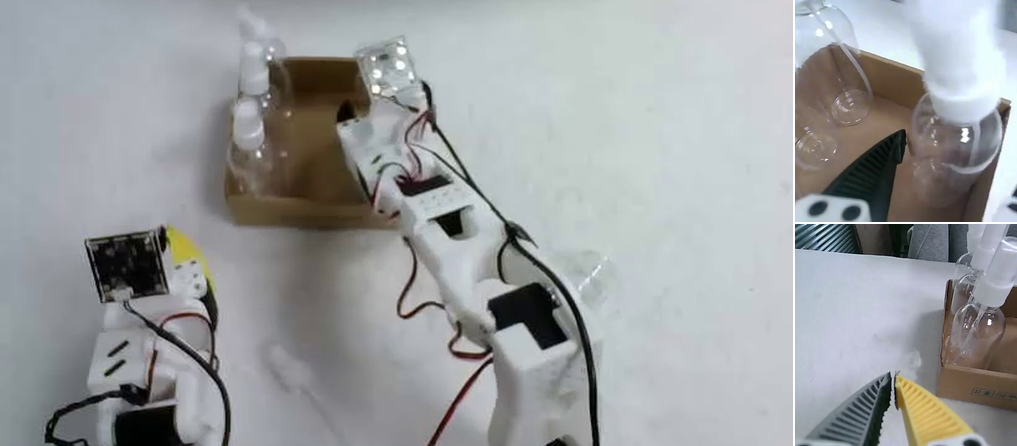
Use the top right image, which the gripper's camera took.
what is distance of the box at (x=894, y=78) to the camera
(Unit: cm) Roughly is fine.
about 18 centimetres
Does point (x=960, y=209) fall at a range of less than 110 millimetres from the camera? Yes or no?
no
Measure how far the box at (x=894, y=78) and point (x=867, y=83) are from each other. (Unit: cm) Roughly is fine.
about 3 centimetres
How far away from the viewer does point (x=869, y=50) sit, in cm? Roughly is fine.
about 25 centimetres
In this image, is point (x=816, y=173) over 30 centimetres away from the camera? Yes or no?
no
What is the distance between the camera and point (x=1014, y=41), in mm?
about 247 millimetres
